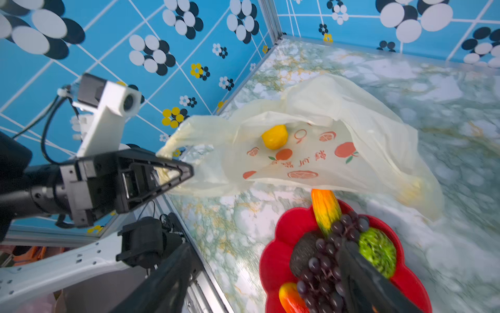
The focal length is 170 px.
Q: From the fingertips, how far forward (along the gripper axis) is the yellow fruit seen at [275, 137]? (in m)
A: The yellow fruit seen at [275, 137]: 0.358 m.
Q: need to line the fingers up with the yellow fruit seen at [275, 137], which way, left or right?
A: It's right for the yellow fruit seen at [275, 137].
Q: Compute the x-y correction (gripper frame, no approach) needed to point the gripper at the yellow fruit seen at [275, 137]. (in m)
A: It's 0.035 m to the right and 0.084 m down.
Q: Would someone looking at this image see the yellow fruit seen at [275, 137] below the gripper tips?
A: No.
